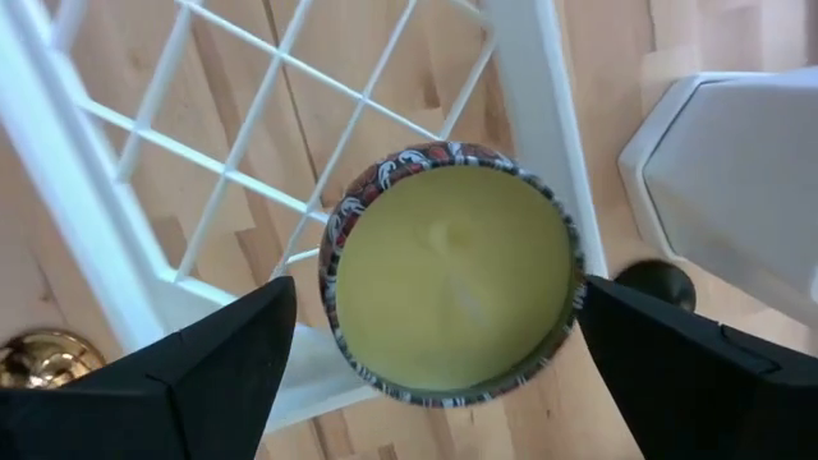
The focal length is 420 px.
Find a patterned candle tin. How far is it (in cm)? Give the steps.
Position in the image: (450, 276)
Edges: (409, 147), (493, 398)
Apparent size = √((493 − 409)² + (398 − 147)²) = 265 px
Actual size ≈ 6.5 cm
Depth = focal length × actual size ÷ apparent size = 420 × 6.5 ÷ 265 = 10.3 cm
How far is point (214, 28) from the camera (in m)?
0.238
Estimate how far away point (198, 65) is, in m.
0.241
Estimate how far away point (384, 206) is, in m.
0.094
